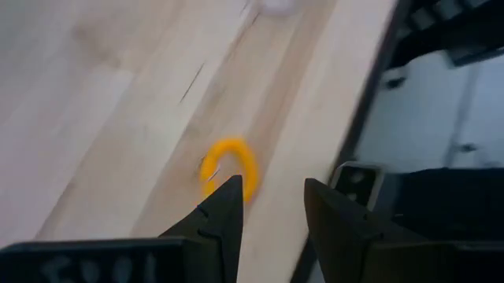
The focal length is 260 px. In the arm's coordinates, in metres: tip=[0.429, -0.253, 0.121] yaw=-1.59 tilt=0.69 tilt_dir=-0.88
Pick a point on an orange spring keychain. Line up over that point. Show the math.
Orange spring keychain: at (233, 145)
Where the gripper would land: (201, 178)
Offset right in the image ~ 0.023 m
Offset up in the image ~ 0.024 m
Image right, in the arm's axes = (cos(yaw), sin(yaw)) = (cos(-1.59), sin(-1.59)) = (-0.019, -1.000)
Image up, in the arm's axes = (-sin(yaw), cos(yaw)) = (1.000, -0.019)
Move = offset right * image right + offset up * image up = 0.023 * (-0.019, -1.000) + 0.024 * (1.000, -0.019) = (0.024, -0.023) m
Goal = tip + move = (0.429, -0.253) + (0.024, -0.023) = (0.453, -0.276) m
Length of the move = sqrt(0.024**2 + (-0.023)**2) = 0.033 m
Lined up to begin with (within 0.02 m)? 0.033 >= 0.02, so no
